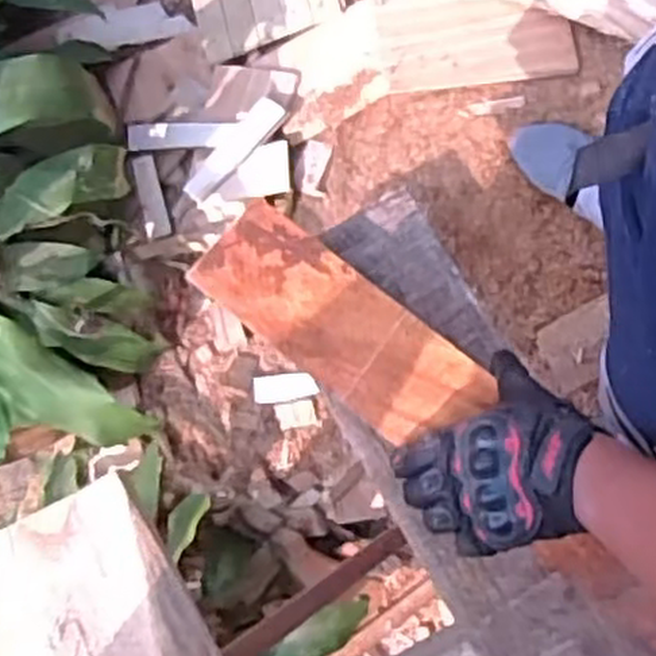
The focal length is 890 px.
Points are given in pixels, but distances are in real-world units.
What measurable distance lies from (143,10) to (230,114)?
1.089 ft

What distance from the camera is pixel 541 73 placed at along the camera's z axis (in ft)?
4.518

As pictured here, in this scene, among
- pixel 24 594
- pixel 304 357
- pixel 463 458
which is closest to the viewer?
pixel 463 458

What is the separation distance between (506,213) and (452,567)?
76.5 cm

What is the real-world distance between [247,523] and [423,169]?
62.4 centimetres

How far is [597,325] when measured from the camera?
1.304m

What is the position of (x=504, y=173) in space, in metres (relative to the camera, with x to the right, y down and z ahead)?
(0.284, -0.248, 1.403)

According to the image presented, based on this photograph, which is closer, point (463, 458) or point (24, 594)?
point (463, 458)

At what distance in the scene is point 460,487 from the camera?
662 mm

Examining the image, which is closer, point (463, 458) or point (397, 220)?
point (463, 458)

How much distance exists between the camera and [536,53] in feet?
4.509

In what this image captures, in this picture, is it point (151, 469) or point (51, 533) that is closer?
point (51, 533)

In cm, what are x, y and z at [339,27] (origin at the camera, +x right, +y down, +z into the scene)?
(1.8, -51.2, 147.3)

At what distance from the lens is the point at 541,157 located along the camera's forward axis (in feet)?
4.437

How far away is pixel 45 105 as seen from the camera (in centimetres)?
111.6

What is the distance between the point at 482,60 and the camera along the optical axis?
1376mm

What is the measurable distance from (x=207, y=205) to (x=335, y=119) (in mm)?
253

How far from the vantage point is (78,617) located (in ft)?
2.703

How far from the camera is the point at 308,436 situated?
149.8 cm

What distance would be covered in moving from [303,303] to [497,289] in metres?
0.698

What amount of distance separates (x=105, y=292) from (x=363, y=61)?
0.555 meters

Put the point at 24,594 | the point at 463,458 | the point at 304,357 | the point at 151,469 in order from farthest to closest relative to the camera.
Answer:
the point at 151,469 > the point at 24,594 > the point at 304,357 > the point at 463,458

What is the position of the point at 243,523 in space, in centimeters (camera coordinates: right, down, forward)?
(-12.6, 29.6, 151.5)
